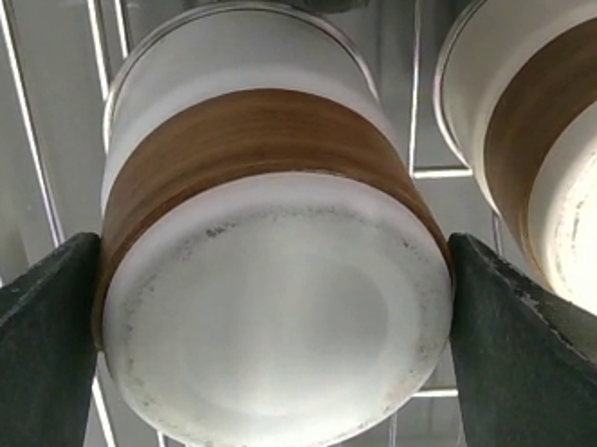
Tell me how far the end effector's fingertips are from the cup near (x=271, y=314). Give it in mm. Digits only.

31

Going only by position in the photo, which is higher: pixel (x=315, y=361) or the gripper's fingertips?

the gripper's fingertips

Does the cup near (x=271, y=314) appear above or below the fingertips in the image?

below

